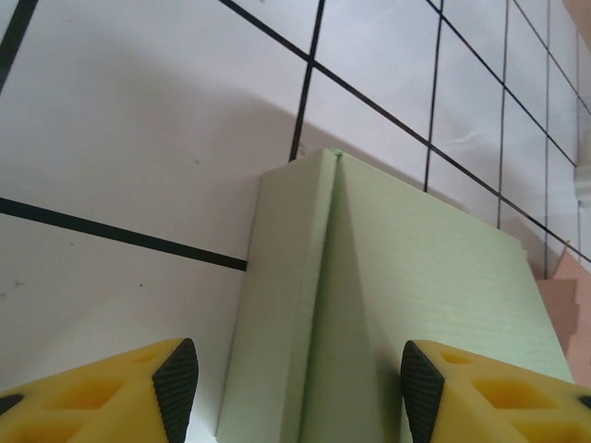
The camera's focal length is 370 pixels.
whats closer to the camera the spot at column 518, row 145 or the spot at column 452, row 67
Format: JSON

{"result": "spot at column 452, row 67"}

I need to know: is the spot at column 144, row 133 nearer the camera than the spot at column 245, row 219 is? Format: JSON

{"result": true}

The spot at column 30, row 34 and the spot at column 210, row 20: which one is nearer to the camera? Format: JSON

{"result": "spot at column 30, row 34"}

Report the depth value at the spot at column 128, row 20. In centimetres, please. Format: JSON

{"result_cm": 12.0}

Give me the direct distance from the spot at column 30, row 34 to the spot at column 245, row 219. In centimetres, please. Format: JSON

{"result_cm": 8.6}

